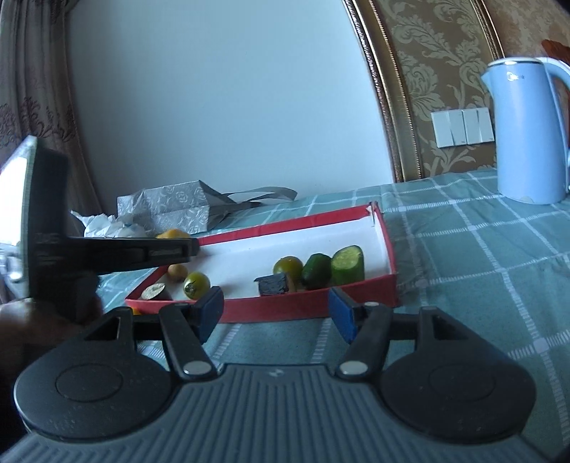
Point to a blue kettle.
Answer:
[525,131]

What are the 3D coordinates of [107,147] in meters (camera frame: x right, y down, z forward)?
(-0.777, -0.368, 0.944)

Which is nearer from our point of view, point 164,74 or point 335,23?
point 335,23

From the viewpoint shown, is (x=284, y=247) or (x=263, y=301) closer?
(x=263, y=301)

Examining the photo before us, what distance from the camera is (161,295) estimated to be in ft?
0.93

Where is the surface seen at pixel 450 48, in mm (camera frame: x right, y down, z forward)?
(420, -450, 449)

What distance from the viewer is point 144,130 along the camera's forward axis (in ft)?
2.85

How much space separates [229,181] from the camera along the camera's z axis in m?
0.85

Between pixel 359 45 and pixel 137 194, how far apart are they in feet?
2.20

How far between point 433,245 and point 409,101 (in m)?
0.43

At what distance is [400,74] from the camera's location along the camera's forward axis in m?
0.52

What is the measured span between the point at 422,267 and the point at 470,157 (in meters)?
0.50

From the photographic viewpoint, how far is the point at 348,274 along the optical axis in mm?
238

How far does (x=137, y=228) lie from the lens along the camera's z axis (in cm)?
54.3

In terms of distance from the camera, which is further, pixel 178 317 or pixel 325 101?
pixel 325 101

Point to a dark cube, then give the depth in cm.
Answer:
(274, 284), 24.8 cm

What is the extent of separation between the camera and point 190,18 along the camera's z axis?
25.60 inches

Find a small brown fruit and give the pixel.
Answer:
(177, 271)

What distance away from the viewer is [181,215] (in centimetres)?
57.7

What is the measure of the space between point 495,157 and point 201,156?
0.90 meters

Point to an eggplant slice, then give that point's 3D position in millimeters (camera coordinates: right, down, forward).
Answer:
[156,291], at (-151, 72, 285)
